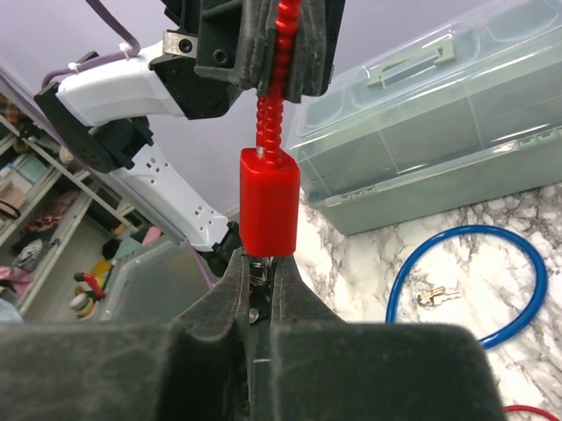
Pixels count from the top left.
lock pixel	<276, 202>
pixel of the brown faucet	Not in frame.
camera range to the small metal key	46.8 cm.
